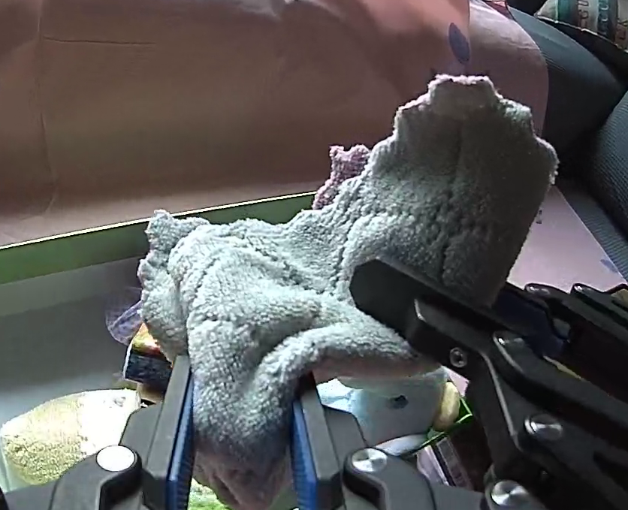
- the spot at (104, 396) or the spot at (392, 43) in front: the spot at (104, 396)
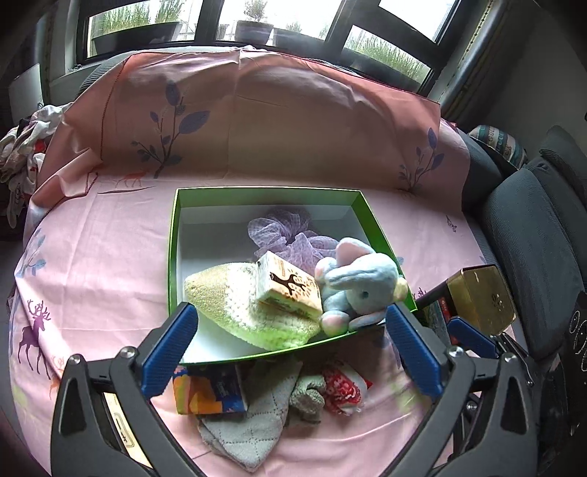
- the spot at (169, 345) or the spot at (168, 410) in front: the spot at (169, 345)
